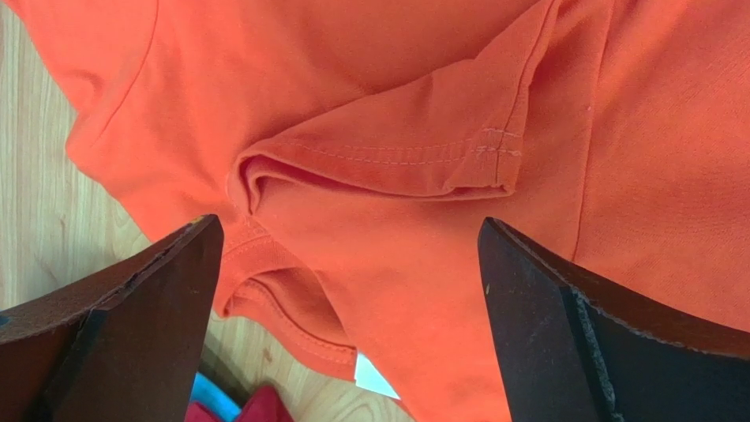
How far off is the folded sleeve hem near column 398, row 159 from whoever took this picture?
Answer:
195 mm
Which way, and how far, should the hand shift sideways to be centered on the folded sleeve hem near column 398, row 159?
Answer:
right by 17 mm
